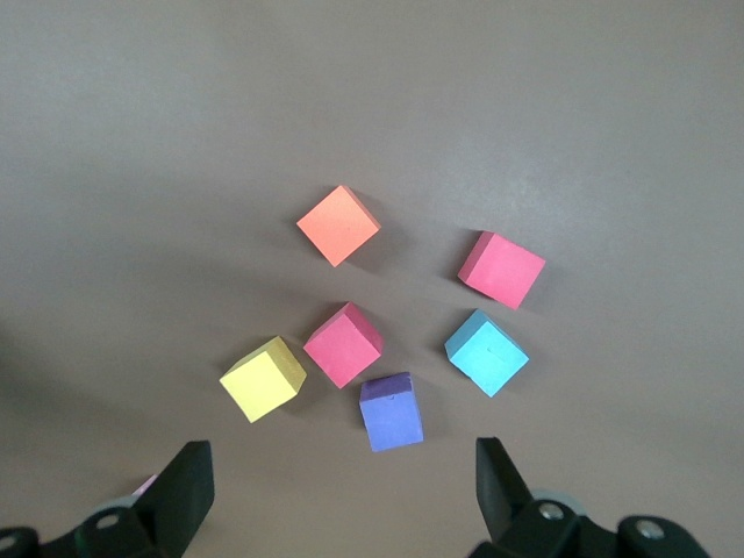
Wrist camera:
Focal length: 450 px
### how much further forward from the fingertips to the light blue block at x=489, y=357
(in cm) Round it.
approximately 30 centimeters

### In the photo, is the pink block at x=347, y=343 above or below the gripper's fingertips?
above

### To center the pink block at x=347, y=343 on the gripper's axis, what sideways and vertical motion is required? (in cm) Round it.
left: 2 centimeters and down: 4 centimeters

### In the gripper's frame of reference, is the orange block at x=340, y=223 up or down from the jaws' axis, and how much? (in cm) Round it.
up: 8 centimeters

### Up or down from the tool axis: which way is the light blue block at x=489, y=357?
down

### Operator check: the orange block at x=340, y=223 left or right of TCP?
left

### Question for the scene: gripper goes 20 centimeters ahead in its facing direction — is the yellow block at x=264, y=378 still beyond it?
yes

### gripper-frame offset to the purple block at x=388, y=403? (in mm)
right: 29 millimeters, down: 108 millimeters and forward: 306 millimeters

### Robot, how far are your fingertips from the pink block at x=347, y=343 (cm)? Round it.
approximately 31 centimeters

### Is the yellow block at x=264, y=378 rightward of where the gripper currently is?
no

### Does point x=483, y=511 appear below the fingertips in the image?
yes

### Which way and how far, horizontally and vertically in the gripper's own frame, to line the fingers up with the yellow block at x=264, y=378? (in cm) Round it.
left: 10 centimeters and down: 8 centimeters

